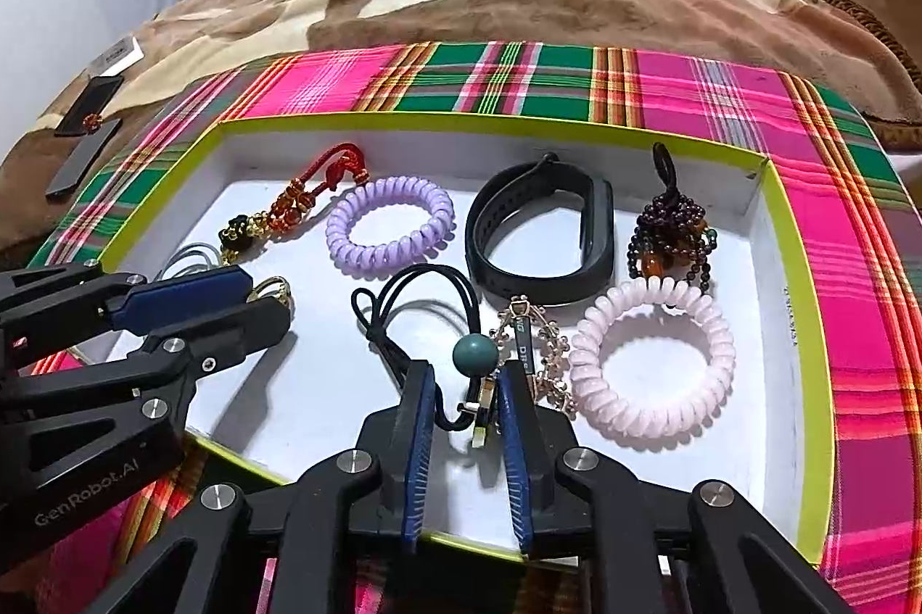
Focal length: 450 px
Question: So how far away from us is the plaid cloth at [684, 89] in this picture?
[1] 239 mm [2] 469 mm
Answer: 1

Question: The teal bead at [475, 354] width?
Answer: 13 mm

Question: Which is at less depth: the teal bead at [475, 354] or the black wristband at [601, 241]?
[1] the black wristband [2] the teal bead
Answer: 2

